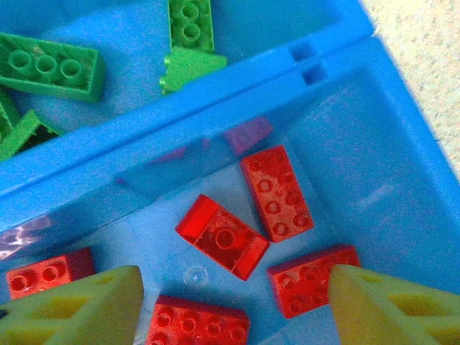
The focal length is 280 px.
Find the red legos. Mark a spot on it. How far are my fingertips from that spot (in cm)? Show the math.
Where the fingertips would meet: pixel (235, 279), depth ≈ 9.3 cm
Red legos: pixel (275, 190), depth ≈ 20.0 cm
Forward = object depth − fingertip depth = 20.0 − 9.3 = 10.7 cm
Right of the fingertips ≈ 3.0 cm
Down from the fingertips ≈ -2.4 cm
Distance = √(forward² + right² + down²) = √(10.7² + 3.0² + (-2.4)²) = 11.4 cm
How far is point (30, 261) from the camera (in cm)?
18.4
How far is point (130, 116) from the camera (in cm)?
10.1
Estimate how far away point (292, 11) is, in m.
0.144
